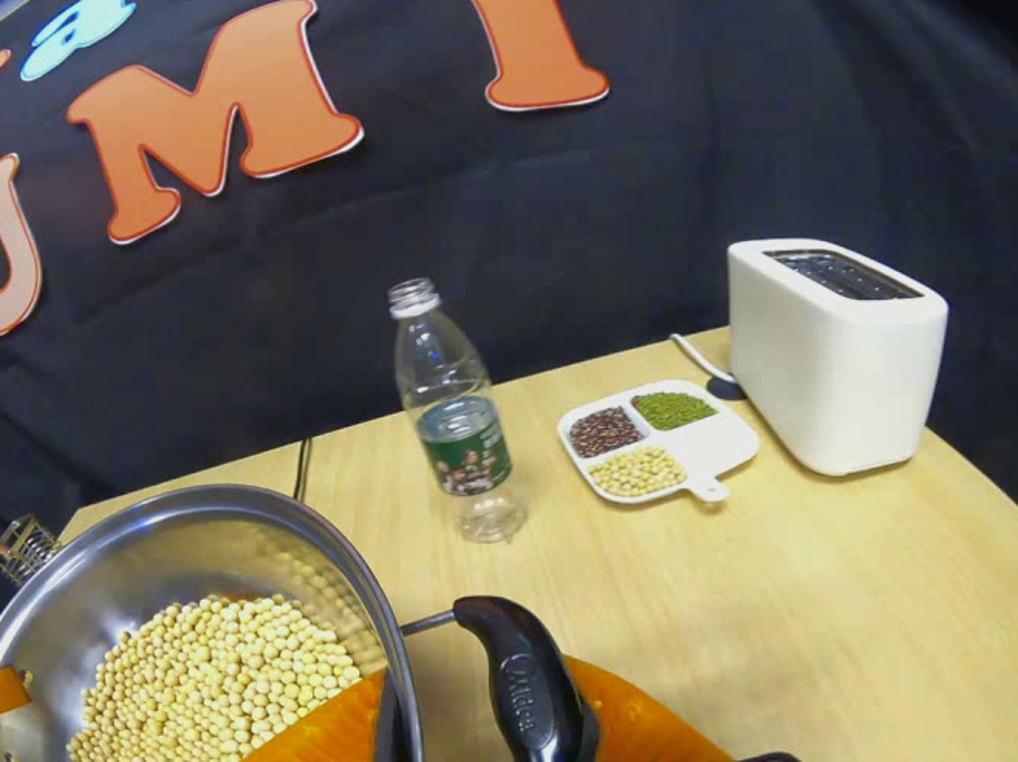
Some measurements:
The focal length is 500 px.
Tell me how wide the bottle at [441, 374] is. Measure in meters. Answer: Probably around 0.055 meters.
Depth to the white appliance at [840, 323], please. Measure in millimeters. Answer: I'd estimate 249 millimeters.
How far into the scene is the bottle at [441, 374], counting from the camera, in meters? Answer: Somewhere near 0.310 meters.
